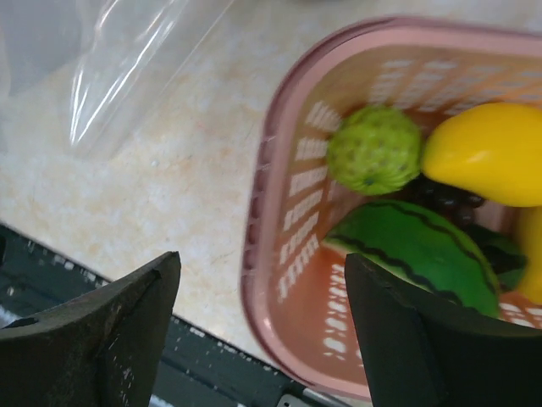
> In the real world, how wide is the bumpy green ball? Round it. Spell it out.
seven centimetres
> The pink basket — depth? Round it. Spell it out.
twenty-one centimetres
